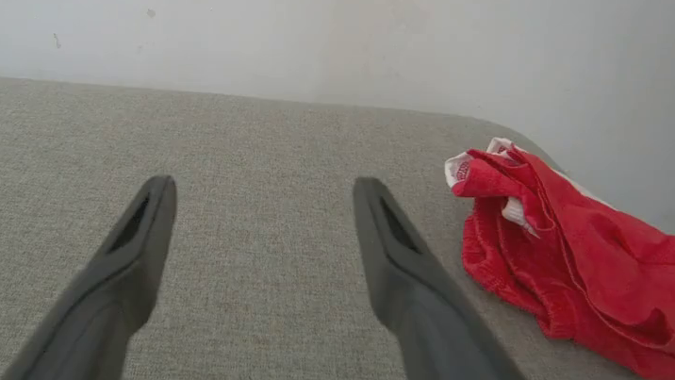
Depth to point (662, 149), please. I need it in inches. I'd estimate 27.4 in.
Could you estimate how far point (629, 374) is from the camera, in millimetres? Its depth is about 260 mm.
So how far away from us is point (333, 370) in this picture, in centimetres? I'd estimate 23.1 cm.
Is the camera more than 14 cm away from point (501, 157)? yes
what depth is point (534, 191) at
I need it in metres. Close to 0.283 m.
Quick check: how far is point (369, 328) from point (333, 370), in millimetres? Close to 34 mm.
